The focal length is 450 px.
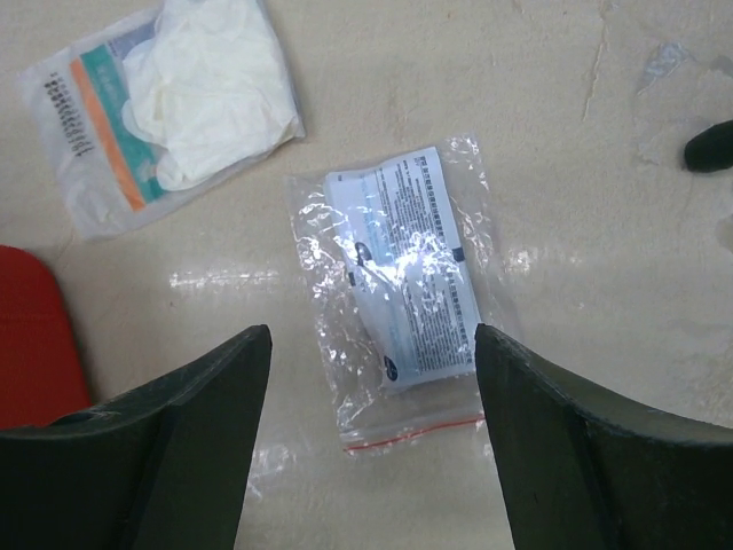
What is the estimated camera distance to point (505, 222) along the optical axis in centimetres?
20.0

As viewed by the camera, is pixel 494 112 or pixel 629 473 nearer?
pixel 629 473

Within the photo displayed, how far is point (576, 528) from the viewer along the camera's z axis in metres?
0.077

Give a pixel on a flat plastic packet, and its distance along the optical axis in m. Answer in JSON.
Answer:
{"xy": [172, 103], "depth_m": 0.211}

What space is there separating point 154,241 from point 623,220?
0.702 ft

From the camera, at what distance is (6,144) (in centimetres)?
21.7

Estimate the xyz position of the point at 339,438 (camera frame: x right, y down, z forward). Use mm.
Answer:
(-16, 70, 201)

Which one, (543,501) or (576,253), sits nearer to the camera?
(543,501)

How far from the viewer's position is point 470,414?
0.198 m

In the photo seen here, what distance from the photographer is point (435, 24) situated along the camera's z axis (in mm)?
207

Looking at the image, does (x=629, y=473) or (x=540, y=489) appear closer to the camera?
(x=629, y=473)

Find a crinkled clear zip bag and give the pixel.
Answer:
[401, 292]

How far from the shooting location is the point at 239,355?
0.379 ft

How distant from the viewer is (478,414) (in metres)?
0.197

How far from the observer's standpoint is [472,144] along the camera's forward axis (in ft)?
0.666

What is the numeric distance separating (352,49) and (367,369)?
14.7cm

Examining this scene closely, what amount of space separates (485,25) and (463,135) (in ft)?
0.173

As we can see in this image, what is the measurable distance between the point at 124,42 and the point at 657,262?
0.880 ft

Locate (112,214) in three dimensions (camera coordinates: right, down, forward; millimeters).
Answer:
(-124, -32, 211)
